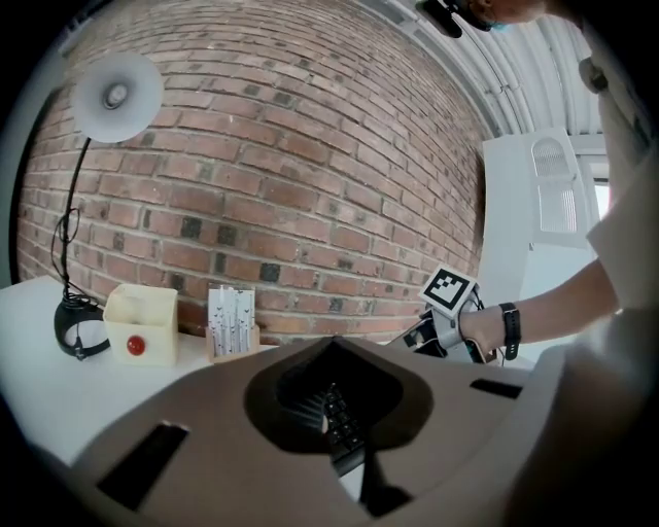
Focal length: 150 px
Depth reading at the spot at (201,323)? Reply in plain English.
27.2 cm.
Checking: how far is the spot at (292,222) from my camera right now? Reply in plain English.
Close to 32.4 cm.
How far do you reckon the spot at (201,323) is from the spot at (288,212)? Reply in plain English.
Straight line: 31.5 cm.
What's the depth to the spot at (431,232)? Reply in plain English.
51.5 cm.
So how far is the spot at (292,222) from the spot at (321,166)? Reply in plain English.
Looks like 15.1 cm.
